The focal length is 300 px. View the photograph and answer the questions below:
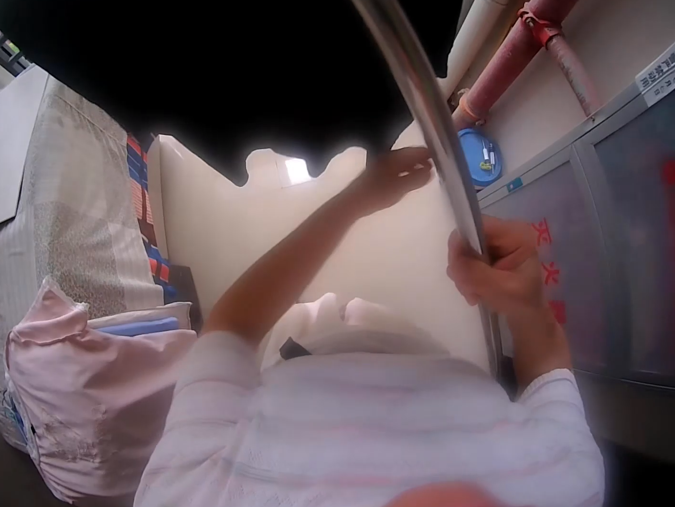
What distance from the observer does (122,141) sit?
78.3cm

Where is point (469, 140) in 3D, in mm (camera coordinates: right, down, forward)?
(549, -447, 1053)

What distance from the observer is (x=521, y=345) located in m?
0.241

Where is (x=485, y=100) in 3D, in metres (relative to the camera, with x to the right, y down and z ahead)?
(0.580, -0.563, 0.909)

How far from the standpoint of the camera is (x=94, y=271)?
51.7 centimetres

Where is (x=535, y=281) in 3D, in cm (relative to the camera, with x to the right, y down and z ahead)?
(15.3, 2.4, 18.9)

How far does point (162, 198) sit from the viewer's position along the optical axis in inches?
45.43

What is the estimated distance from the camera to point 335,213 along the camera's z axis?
1.138ft

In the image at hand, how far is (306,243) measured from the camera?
335 mm

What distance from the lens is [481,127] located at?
3.452 ft

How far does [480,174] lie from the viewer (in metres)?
1.036

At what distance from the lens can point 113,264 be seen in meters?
0.597

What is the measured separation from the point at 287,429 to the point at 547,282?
0.888 metres

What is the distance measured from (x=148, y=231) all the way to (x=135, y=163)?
27.9 cm
